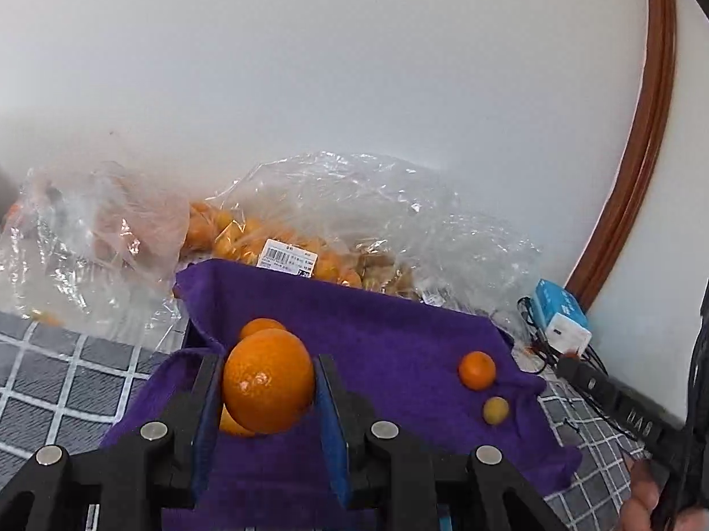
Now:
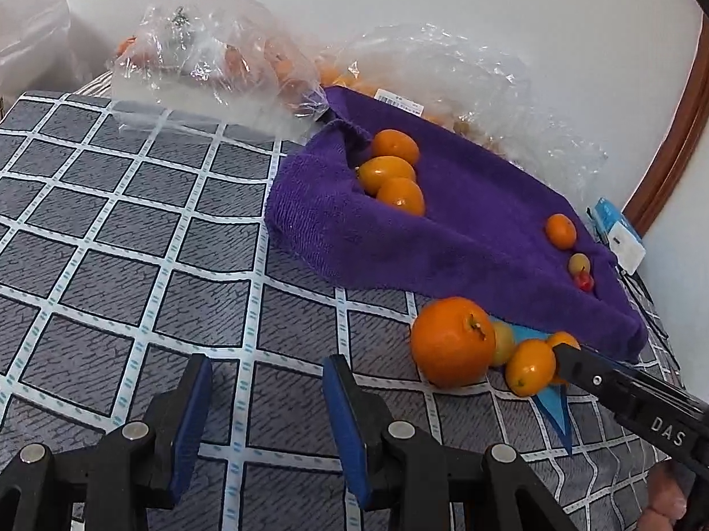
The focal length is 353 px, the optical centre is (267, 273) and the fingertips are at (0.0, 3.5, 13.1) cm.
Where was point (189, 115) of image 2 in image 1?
[50, 330]
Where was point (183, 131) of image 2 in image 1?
[44, 355]
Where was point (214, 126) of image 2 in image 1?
[72, 345]
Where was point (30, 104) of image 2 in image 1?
out of view
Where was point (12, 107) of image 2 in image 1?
out of view
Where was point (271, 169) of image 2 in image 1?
[121, 401]
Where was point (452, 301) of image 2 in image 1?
out of view
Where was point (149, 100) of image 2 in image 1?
[16, 313]
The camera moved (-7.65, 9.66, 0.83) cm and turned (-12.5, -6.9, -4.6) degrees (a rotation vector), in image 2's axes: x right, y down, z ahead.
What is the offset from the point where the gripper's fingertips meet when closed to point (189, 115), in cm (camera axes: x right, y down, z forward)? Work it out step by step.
Match in image 1: (50, 330)
Lens distortion: too large to triangulate
Depth by eye ≈ 23.9 cm
Right of the camera ≈ -5.8 cm
Down from the camera ≈ -11.8 cm
From the fingertips = (right, down, depth) − fingertips = (-5.8, -11.8, 23.9) − (0.0, 3.5, 13.1) = (-5.8, -15.3, 10.8) cm
Is that point where the fingertips would close? no
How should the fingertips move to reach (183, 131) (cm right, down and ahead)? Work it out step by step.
Match in image 1: (44, 355)
Lens distortion: too large to triangulate
Depth by eye ≈ 22.6 cm
Right of the camera ≈ -5.8 cm
Down from the camera ≈ -9.9 cm
From the fingertips = (right, down, depth) − fingertips = (-5.8, -9.9, 22.6) − (0.0, 3.5, 13.1) = (-5.8, -13.4, 9.5) cm
Is that point where the fingertips would close? no
